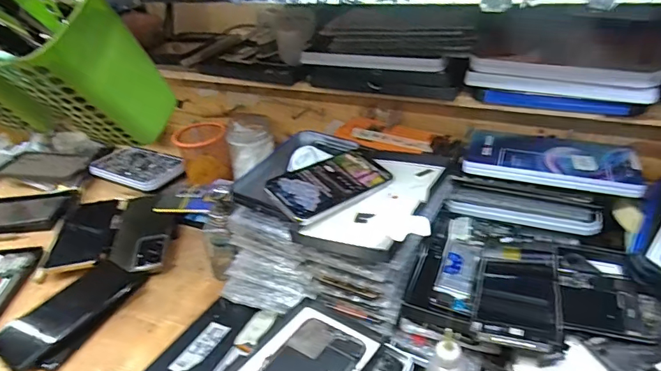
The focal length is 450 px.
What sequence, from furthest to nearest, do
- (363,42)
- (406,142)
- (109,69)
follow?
(406,142) > (363,42) > (109,69)

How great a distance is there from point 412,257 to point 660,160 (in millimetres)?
319

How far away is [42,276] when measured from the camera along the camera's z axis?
615 mm

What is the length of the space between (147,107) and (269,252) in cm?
20.2

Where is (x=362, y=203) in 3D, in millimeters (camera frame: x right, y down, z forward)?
(35, 20, 485)

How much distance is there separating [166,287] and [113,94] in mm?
323

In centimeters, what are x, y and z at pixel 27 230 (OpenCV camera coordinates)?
(-48.8, 7.2, 72.1)

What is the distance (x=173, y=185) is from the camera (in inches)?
30.83

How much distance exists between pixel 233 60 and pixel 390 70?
0.262 meters

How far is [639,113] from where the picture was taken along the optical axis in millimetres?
453

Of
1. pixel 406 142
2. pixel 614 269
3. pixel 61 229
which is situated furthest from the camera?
pixel 61 229

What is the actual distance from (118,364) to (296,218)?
0.843 ft

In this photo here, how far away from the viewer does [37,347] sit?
0.493 meters

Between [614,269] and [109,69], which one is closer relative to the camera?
[109,69]

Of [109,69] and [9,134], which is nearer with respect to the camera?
[109,69]

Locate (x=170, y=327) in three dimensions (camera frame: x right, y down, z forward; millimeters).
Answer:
(-188, 168, 528)

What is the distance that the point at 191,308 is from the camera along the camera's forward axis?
1.815ft

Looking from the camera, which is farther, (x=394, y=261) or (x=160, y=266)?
(x=160, y=266)

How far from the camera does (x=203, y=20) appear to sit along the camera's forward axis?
0.916 m

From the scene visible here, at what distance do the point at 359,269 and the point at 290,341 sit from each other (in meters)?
0.097

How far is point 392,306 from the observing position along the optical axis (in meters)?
0.453

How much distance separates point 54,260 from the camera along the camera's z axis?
2.075ft

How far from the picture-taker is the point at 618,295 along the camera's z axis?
1.364 feet
